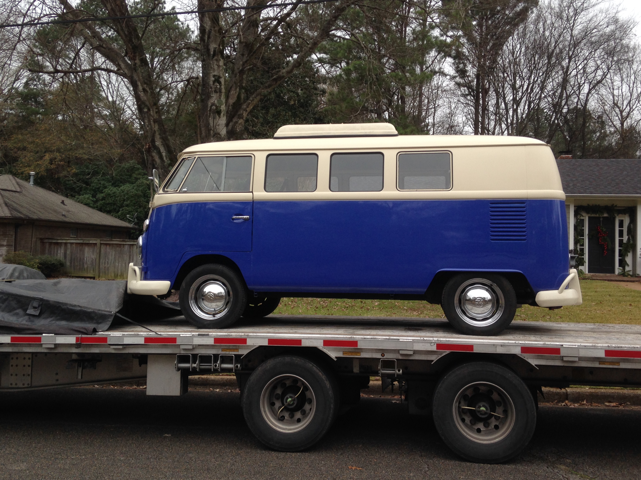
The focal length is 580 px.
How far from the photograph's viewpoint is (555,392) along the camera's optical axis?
296 inches

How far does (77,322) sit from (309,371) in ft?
7.89

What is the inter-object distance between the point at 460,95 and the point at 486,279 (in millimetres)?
28465

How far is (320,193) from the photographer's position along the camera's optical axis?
20.7ft

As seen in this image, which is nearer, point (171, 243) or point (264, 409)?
point (264, 409)

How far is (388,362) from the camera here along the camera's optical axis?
5.34 metres

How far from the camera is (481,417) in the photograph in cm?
516

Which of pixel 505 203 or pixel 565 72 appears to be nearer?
pixel 505 203

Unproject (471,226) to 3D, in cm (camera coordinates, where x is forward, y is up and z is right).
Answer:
(597, 14, 156)

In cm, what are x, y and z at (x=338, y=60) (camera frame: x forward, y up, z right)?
(1846, 575, 58)

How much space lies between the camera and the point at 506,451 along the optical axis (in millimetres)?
5081

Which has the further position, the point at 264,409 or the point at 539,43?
the point at 539,43

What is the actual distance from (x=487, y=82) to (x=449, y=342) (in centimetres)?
3024

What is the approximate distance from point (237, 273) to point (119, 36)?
36.3ft

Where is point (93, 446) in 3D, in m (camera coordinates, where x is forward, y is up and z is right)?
(5.68, -2.00, -2.20)

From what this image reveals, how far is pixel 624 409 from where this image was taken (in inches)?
283

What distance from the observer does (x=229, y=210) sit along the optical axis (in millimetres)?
6504

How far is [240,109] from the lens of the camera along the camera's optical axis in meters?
15.4

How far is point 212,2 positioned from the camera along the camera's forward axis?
45.4 feet

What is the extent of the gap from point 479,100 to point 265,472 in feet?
102

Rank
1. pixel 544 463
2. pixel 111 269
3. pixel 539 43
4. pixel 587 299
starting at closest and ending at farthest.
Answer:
1. pixel 544 463
2. pixel 587 299
3. pixel 111 269
4. pixel 539 43

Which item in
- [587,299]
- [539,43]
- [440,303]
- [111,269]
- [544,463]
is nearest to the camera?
[544,463]

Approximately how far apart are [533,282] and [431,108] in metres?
22.6
